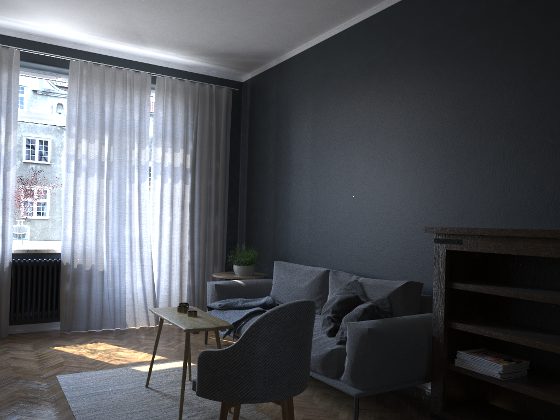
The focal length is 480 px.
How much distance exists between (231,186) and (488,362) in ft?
13.2

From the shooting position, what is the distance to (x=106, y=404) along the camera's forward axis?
3018 mm

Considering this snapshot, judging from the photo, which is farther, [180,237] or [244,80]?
[244,80]

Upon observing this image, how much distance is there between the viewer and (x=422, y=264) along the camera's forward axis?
3.55 metres

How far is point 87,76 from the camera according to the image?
16.4ft

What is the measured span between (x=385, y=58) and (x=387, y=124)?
54 centimetres

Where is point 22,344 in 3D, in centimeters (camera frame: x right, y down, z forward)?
(-233, 115, 440)

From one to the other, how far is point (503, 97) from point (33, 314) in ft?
14.9

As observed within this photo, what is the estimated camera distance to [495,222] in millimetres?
3055

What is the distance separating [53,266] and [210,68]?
9.34 feet

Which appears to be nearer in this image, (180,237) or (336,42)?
(336,42)

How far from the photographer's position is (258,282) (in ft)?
15.6

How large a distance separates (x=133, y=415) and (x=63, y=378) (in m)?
0.93

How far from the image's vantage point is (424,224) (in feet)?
11.6

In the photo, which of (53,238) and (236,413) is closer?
(236,413)

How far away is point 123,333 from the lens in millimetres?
4952

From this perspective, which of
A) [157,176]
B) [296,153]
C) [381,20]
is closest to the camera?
[381,20]

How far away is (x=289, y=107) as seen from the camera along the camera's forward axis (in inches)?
204

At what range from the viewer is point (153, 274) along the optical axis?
17.6 feet

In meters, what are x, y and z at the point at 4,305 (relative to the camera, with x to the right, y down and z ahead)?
(-2.62, 0.83, 4.60)

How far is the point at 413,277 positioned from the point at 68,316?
11.2 ft

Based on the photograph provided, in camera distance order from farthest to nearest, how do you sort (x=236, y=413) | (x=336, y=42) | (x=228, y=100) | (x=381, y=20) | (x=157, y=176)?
1. (x=228, y=100)
2. (x=157, y=176)
3. (x=336, y=42)
4. (x=381, y=20)
5. (x=236, y=413)

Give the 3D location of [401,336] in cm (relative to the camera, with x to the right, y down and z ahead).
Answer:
(72, 70, 285)
